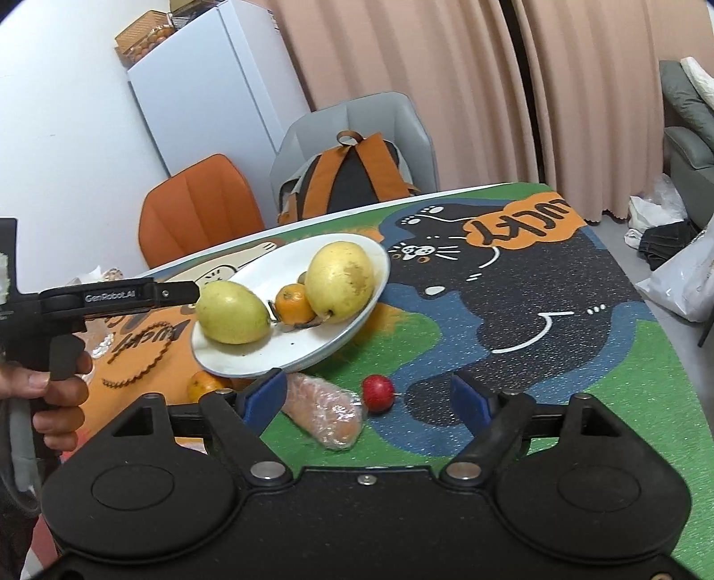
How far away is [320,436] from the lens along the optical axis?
204 mm

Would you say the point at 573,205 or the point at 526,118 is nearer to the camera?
the point at 526,118

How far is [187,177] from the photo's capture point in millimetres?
1072

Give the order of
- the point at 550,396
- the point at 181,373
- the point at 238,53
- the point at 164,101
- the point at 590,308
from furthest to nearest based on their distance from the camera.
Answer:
1. the point at 164,101
2. the point at 238,53
3. the point at 181,373
4. the point at 590,308
5. the point at 550,396

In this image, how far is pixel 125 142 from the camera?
934mm

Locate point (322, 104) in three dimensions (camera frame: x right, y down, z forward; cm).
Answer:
(-20.2, -88.4, 136.4)

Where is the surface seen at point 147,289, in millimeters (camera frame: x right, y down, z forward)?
(-147, -3, 188)

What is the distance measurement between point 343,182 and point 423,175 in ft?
0.62

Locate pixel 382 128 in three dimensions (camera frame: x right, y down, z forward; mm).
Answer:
(41, -427, 785)

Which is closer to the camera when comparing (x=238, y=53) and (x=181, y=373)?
(x=181, y=373)

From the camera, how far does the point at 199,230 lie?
1114mm

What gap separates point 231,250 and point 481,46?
1.34m

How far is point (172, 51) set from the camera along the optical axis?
822mm

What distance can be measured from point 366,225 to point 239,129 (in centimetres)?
86.9

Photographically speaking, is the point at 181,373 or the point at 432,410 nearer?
the point at 432,410

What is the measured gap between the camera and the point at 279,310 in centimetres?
30.6

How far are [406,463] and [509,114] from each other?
60.83 inches

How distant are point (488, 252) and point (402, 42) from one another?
4.327 feet

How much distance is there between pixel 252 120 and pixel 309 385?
109.2cm

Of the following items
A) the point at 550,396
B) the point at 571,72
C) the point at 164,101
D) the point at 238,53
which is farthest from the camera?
the point at 571,72

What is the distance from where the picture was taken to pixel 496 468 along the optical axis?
5.8 cm

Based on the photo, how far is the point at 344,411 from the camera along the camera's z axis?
20.4cm

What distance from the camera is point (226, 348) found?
30.0cm
